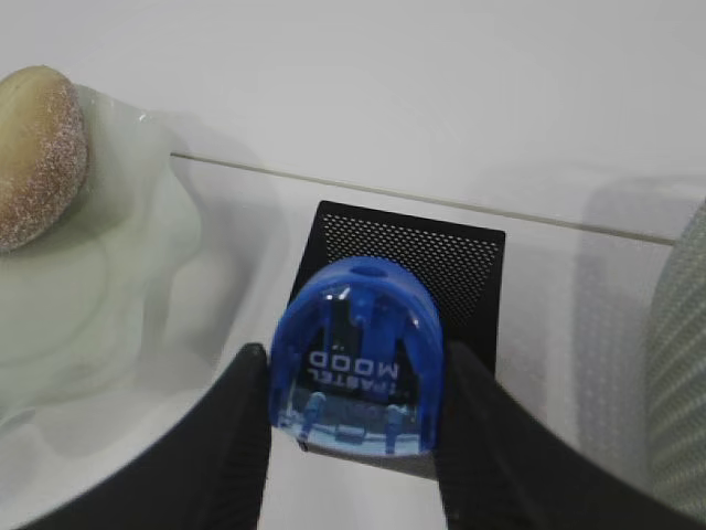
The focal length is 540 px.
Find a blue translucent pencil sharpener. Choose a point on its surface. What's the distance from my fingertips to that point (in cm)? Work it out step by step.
Where the fingertips would meet: at (349, 357), depth ≈ 12.1 cm
Blue translucent pencil sharpener: at (356, 352), depth ≈ 10.9 cm
Ahead = object depth − fingertip depth = 10.9 − 12.1 = -1.2 cm
Right of the fingertips ≈ 0.2 cm
Down from the fingertips ≈ -0.4 cm
Straight-line distance = √(ahead² + right² + down²) = √((-1.2)² + 0.2² + (-0.4)²) = 1.3 cm
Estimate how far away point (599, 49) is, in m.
0.410
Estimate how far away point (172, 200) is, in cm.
28.5
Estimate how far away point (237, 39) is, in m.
0.431
